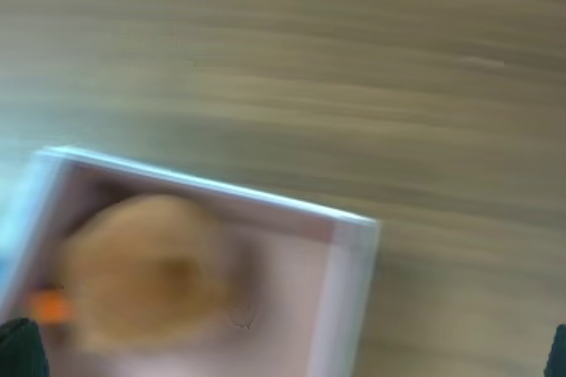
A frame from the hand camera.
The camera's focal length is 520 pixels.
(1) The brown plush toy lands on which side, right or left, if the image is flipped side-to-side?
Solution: right
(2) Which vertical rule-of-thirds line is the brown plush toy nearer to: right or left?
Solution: left
